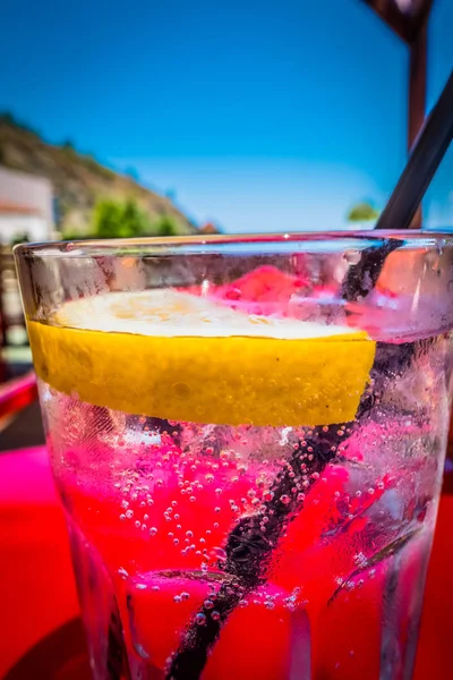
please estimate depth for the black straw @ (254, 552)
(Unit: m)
It's 0.131 m away.
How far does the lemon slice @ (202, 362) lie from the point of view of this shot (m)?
Looks like 0.124 m.
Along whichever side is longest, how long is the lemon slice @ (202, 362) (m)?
About 0.061 m.
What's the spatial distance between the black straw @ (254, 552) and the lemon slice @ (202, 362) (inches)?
Roughly 1.5 in in a straight line.
